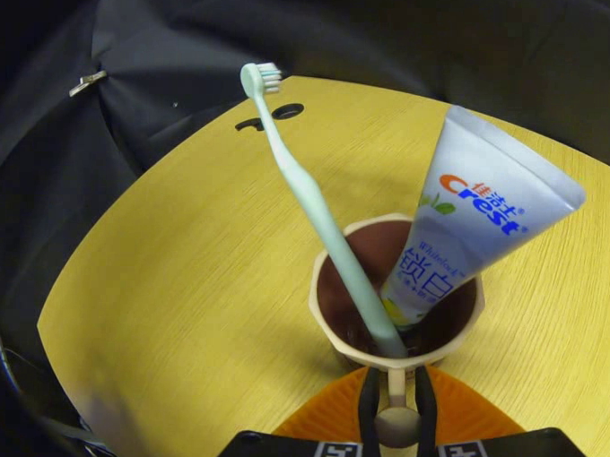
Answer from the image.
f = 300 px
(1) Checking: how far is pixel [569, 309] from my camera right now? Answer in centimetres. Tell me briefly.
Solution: Relative to the camera, pixel [569, 309] sits at a depth of 15.5 centimetres.
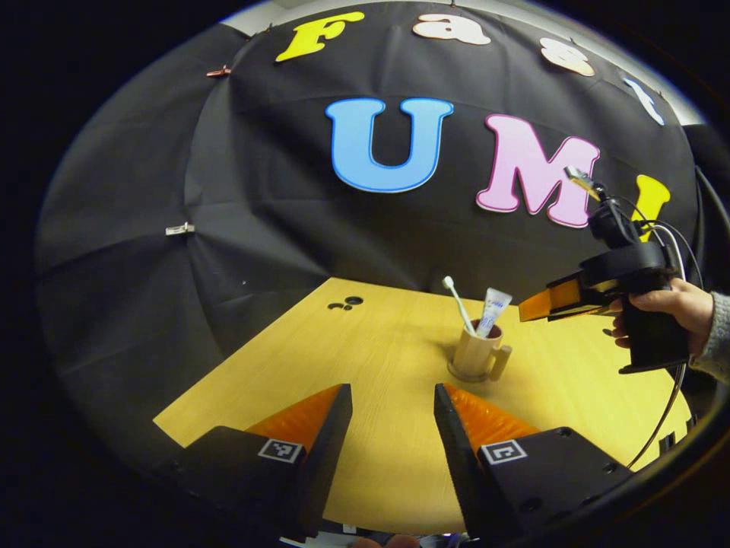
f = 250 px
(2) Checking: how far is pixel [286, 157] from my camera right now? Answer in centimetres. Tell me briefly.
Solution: Relative to the camera, pixel [286, 157] sits at a depth of 64.1 centimetres.
